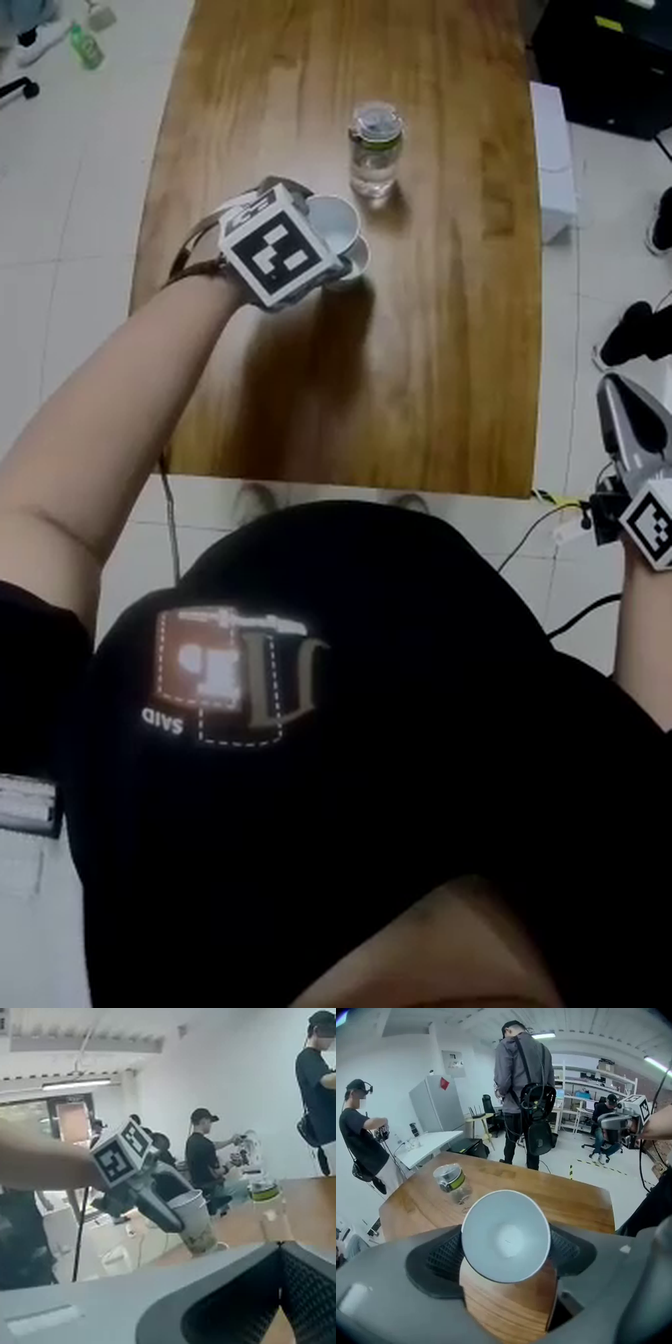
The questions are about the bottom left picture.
Estimate the distance from the camera to the cup at 195,1220.
Around 0.41m
Depth to point 201,1044, please.
Around 2.94m
For this image, determine the depth of point 144,1029.
Around 3.30m
Is point 159,1071 farther from the camera than point 222,1085, or is it the other way around?
Point 159,1071
